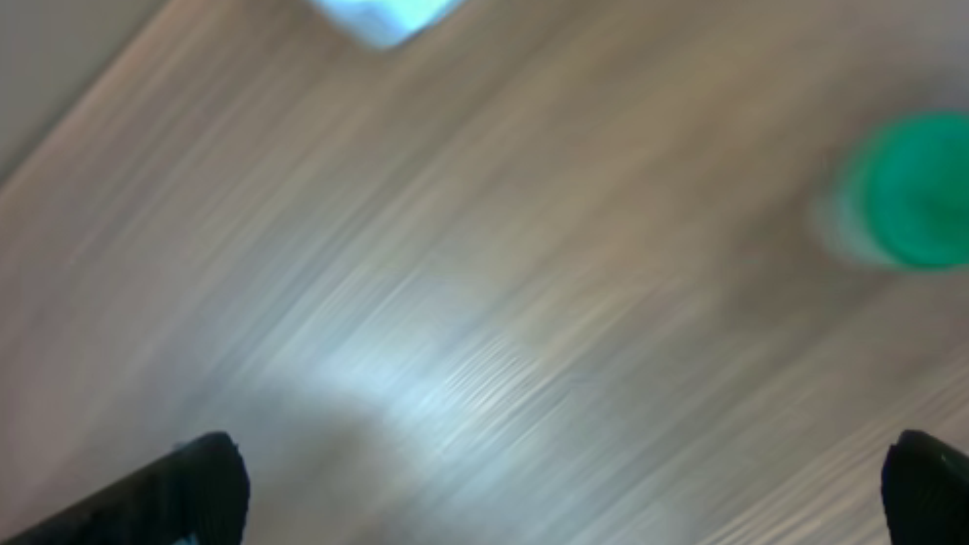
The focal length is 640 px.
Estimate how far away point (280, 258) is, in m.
0.43
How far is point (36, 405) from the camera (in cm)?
47.7
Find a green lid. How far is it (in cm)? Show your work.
Position in the image: (942, 190)
Opposite edges: (942, 112), (942, 266)
Apparent size = 266 - 112 = 154 px
Physical size: about 5.9 cm
Distance from the camera = focal length * physical size / apparent size = 640 * 5.9 / 154 = 24.5 cm
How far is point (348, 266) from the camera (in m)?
0.41
